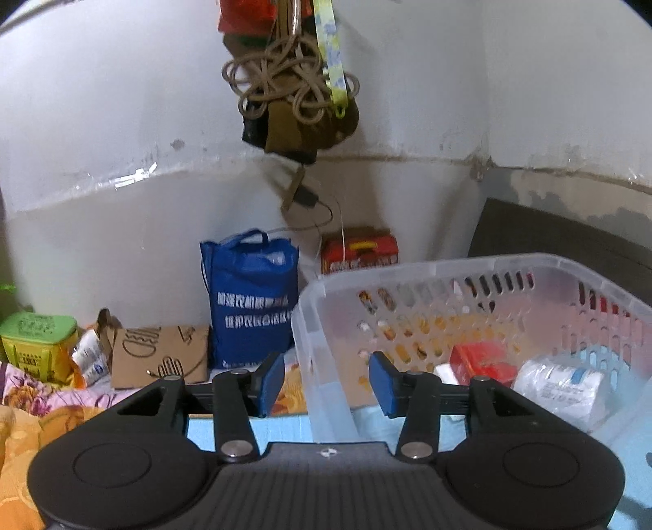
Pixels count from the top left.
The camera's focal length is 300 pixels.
The distance between the lens and the white plastic-wrapped roll seen at (x=562, y=385) is 150 millimeters.
From the look of it, pixel (x=97, y=339) is 701 millimeters from the camera.
In the real scene, the brown paper bag seen at (x=159, y=357) and the white plastic-wrapped roll seen at (x=562, y=385) are separated by 903 millimeters, point to point.
